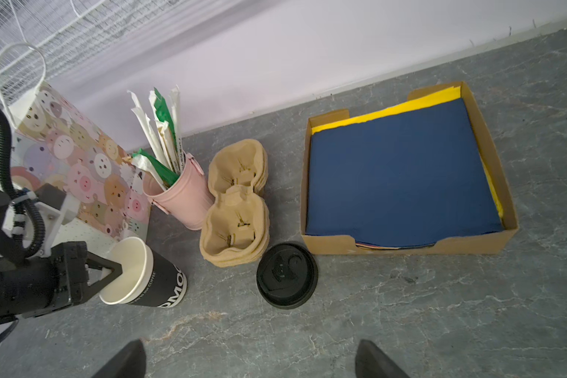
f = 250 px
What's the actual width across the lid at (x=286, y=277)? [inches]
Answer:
3.3 inches.
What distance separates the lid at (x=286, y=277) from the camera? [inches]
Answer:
13.4 inches.
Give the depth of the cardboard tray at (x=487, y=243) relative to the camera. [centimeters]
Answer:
25.3 centimeters.
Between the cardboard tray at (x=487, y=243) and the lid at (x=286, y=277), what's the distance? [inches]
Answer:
8.6 inches.
